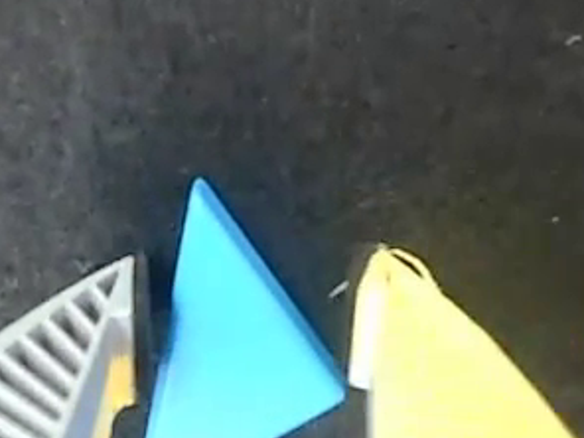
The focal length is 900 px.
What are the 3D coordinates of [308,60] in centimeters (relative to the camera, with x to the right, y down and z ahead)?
(0.2, -2.0, 11.4)

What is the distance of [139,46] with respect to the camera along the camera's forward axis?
0.111 metres

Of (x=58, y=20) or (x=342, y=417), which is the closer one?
(x=58, y=20)

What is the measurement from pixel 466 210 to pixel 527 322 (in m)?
0.020

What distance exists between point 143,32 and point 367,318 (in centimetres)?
4.7

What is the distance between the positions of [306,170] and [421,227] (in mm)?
18

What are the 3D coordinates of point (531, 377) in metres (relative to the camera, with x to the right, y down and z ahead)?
(0.034, 0.022, 0.136)

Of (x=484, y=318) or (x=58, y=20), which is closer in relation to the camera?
(x=58, y=20)

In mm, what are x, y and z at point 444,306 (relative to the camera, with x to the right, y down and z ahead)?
(19, 11, 119)

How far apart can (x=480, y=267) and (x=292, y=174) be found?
0.096 feet

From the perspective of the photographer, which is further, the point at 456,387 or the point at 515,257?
the point at 515,257

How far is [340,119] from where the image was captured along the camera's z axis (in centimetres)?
11.7

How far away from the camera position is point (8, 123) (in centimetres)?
11.4

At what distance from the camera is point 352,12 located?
112mm

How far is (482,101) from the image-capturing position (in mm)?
118

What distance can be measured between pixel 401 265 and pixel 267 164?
0.023m

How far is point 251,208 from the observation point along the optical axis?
121mm

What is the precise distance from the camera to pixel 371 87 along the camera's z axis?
0.380 feet

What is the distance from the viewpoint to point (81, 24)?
0.109m

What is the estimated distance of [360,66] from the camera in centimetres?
11.5
